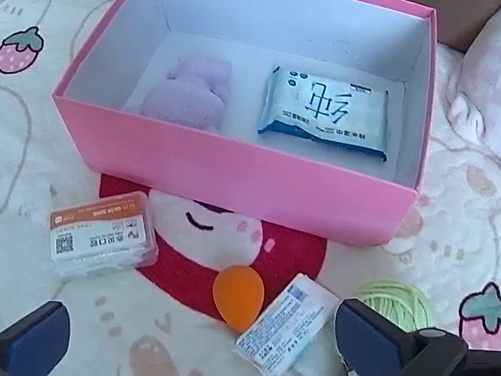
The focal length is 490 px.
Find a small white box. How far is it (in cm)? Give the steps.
Pixel: (288, 326)
Edges: (267, 308), (308, 345)
Span in the image = √((308 - 267)² + (345 - 308)²) = 55 px
Real span ≈ 4.3 cm
Depth = focal length · real span / span in the image = 490 · 4.3 / 55 = 38.3 cm
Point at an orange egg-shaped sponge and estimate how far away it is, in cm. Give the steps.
Pixel: (239, 295)
Edges: (228, 267), (252, 325)
Span in the image = √((252 - 228)² + (325 - 267)²) = 63 px
Real span ≈ 4.9 cm
Depth = focal length · real span / span in the image = 490 · 4.9 / 63 = 38.1 cm
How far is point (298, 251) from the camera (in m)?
0.41
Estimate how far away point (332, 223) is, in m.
0.38
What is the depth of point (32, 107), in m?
0.50
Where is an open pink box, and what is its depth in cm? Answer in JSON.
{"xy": [239, 179], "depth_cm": 37.2}
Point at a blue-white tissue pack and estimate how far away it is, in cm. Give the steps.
Pixel: (324, 114)
Edges: (265, 98), (388, 126)
Span in the image = √((388 - 265)² + (126 - 98)²) = 126 px
Real span ≈ 12.2 cm
Depth = focal length · real span / span in the image = 490 · 12.2 / 126 = 47.4 cm
